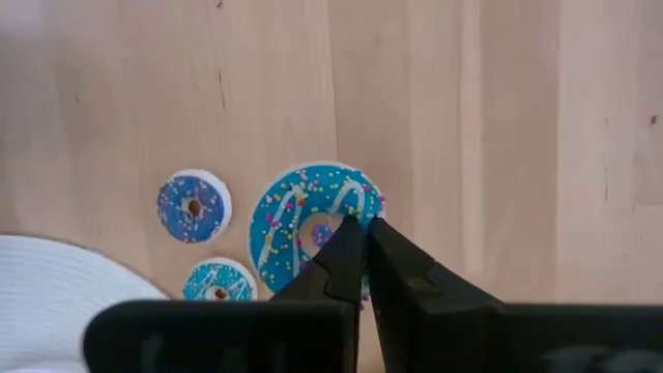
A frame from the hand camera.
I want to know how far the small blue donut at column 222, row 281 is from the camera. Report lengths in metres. It's 0.222 metres away.
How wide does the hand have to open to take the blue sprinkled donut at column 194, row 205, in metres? Around 0.047 metres, I'd say.
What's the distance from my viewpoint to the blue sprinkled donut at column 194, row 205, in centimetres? It's 22.0 centimetres away.
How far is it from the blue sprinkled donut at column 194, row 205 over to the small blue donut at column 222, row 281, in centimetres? About 5.4 centimetres apart.
